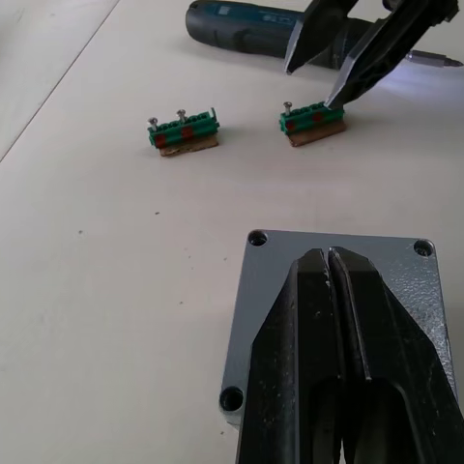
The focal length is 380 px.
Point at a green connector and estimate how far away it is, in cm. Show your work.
Pixel: (304, 118)
Opposite edges: (279, 119), (342, 116)
Apparent size = √((342 − 279)² + (119 − 116)²) = 63 px
Physical size ≈ 4.6 cm
Depth = focal length × physical size ÷ apparent size = 380 × 4.6 ÷ 63 = 27.7 cm
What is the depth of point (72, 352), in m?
0.188
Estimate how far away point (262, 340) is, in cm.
6.5
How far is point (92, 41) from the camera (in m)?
0.353
